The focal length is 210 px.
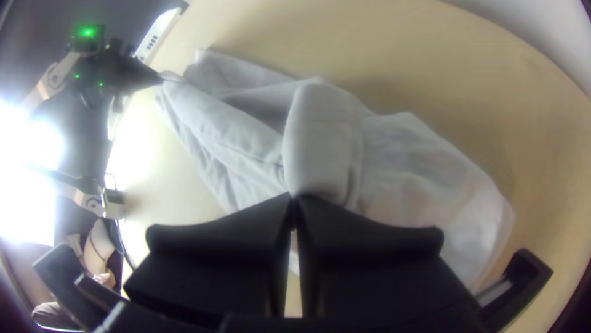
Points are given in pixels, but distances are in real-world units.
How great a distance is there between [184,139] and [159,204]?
15.3 centimetres

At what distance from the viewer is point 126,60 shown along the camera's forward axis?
275 mm

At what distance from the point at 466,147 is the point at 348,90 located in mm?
142

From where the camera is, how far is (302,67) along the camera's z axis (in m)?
0.261

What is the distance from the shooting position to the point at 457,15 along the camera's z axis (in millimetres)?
183

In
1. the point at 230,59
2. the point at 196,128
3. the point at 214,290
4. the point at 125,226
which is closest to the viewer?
the point at 214,290

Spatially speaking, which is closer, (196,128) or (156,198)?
(196,128)

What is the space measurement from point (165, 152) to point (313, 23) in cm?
34.6

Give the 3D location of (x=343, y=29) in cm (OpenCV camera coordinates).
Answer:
(6.3, -15.0, 25.1)

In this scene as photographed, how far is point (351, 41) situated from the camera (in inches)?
9.48

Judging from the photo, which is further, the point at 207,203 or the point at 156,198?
the point at 156,198

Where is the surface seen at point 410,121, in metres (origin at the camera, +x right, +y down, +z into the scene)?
(0.108, -0.019, 0.179)

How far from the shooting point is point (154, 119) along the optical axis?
409 millimetres

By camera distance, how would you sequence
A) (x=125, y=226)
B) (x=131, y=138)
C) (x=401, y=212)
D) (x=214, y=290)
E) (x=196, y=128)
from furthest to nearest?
(x=131, y=138)
(x=125, y=226)
(x=196, y=128)
(x=401, y=212)
(x=214, y=290)

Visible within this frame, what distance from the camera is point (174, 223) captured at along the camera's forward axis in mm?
295

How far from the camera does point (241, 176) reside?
0.221 meters

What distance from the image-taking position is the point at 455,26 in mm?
182

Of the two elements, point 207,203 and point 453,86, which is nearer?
point 453,86

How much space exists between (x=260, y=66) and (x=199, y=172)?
0.178 metres

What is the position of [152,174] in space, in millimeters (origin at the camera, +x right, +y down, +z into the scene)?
(-296, 68, 360)

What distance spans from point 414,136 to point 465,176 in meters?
0.064

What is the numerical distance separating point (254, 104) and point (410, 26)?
22.4 centimetres

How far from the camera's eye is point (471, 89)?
163 millimetres
